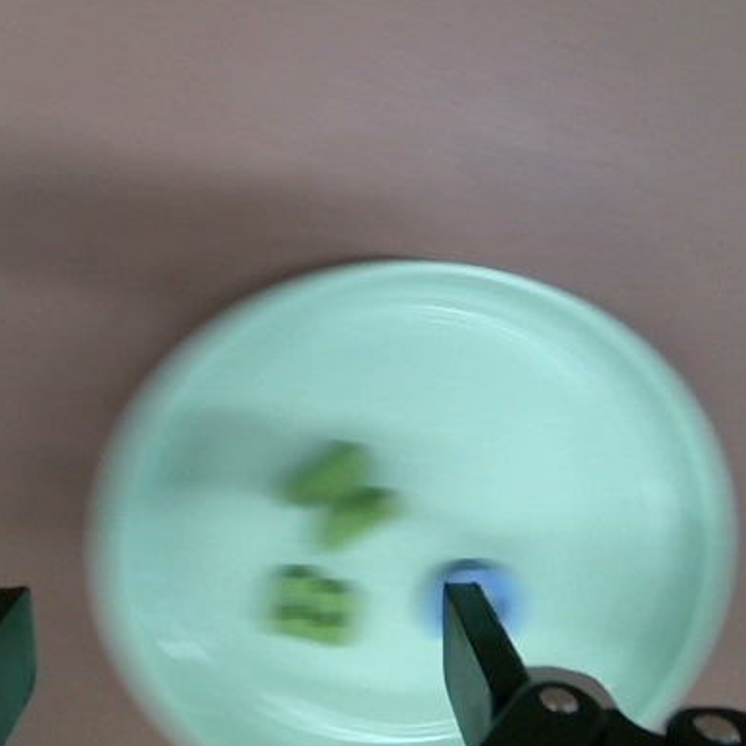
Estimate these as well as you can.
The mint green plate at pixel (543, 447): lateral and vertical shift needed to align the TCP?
Right: 9.6 centimetres and up: 1.2 centimetres
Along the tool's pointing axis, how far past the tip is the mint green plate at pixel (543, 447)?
8.1 centimetres
